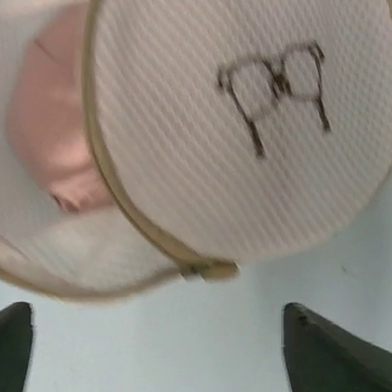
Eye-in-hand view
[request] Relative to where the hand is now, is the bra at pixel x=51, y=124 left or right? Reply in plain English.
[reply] To bring the tool in line with the bra at pixel x=51, y=124, nudge it left.
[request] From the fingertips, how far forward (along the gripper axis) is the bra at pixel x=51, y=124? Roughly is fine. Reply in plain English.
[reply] The approach-axis offset between the TCP and the bra at pixel x=51, y=124 is 10 cm.
